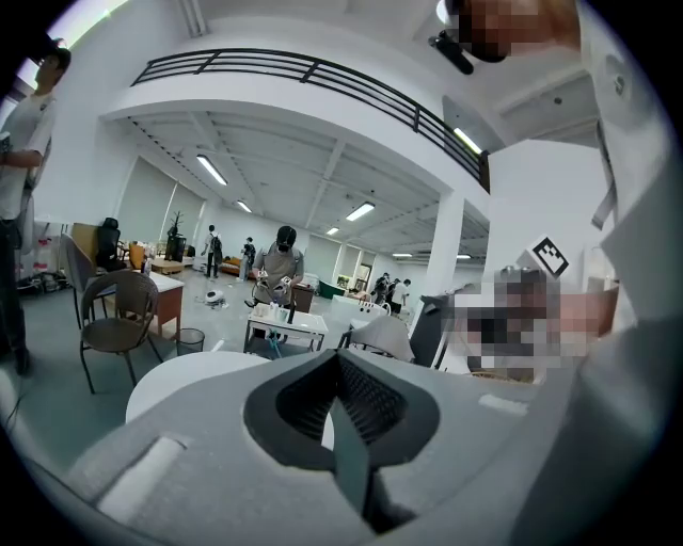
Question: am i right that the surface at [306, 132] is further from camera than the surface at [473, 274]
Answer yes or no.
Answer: no

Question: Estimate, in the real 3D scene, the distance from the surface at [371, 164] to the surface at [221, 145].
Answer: Just about 8.3ft.

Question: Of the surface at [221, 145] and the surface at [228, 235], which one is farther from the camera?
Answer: The surface at [228, 235] is the more distant one.

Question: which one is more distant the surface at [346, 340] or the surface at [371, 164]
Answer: The surface at [371, 164] is the more distant one.

